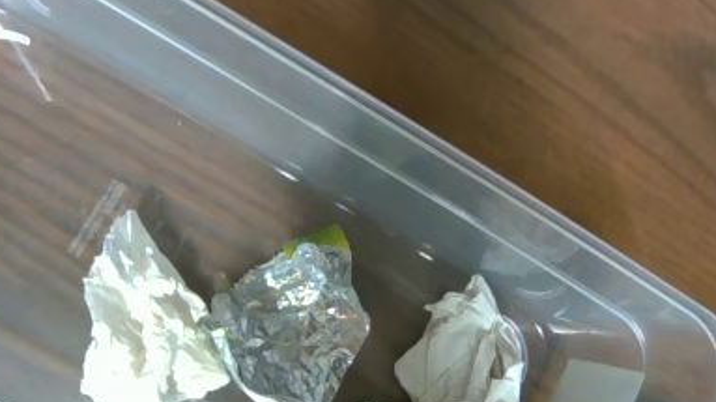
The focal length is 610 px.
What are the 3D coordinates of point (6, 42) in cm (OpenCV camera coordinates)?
(-14.7, -6.6, 25.8)

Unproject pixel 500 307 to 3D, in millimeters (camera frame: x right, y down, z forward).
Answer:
(64, 48, 271)

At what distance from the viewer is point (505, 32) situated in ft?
1.007

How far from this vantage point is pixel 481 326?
248 mm

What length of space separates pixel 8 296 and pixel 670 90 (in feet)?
1.078

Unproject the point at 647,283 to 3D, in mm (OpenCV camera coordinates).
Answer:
(91, 26, 188)

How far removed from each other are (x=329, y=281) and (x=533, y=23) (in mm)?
172

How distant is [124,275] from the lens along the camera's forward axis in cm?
22.3

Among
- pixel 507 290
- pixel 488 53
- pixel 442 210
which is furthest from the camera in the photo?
pixel 488 53

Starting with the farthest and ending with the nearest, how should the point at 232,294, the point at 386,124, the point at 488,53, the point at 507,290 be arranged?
the point at 488,53 > the point at 507,290 > the point at 232,294 > the point at 386,124

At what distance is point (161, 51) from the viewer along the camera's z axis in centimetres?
22.1

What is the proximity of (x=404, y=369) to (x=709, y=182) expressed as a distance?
194 millimetres

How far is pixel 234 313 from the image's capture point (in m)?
0.232

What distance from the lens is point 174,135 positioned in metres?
0.265

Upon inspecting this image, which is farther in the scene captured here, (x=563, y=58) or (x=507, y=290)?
(x=563, y=58)

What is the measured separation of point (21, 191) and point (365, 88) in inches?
6.05

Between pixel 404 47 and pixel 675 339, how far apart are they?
175 mm

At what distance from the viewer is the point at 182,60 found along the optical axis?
0.217 meters

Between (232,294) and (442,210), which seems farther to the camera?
(232,294)

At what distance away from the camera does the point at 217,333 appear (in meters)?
0.220

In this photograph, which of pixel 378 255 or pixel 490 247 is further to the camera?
pixel 378 255

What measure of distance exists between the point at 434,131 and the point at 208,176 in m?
0.106

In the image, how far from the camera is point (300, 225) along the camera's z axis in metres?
0.269
